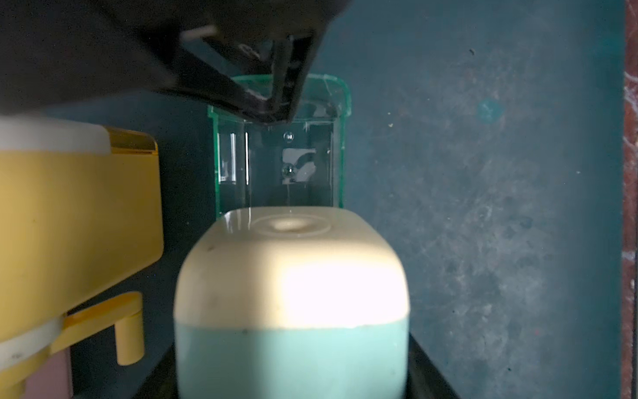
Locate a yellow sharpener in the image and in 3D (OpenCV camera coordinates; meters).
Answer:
[23,246], at (-0.080, 0.012, 0.075)

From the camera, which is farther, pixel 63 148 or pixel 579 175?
pixel 579 175

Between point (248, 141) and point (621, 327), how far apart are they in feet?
0.586

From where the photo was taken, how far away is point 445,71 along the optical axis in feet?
0.427

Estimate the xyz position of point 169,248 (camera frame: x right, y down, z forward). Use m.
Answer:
(-0.076, 0.023, 0.144)

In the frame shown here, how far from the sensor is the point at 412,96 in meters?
0.132

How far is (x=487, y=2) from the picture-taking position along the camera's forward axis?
4.98 inches

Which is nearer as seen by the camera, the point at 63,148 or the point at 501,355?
the point at 63,148

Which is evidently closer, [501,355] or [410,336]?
[410,336]

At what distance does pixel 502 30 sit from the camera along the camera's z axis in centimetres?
12.7

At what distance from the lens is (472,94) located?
131 millimetres

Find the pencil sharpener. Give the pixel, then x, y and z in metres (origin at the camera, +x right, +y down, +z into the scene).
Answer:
(291, 327), at (-0.006, 0.025, 0.063)

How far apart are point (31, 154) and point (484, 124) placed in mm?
164

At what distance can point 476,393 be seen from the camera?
142 mm

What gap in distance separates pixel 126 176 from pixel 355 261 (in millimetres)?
95

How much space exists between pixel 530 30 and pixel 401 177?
0.264 ft

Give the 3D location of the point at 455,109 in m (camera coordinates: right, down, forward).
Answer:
(0.060, -0.038, 0.132)

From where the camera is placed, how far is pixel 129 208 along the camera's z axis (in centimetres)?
11.2

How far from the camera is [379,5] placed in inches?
5.06
